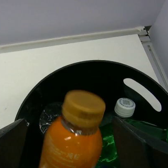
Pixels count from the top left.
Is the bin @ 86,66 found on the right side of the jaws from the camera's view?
yes
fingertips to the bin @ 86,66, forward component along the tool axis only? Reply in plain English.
93 millimeters or so.
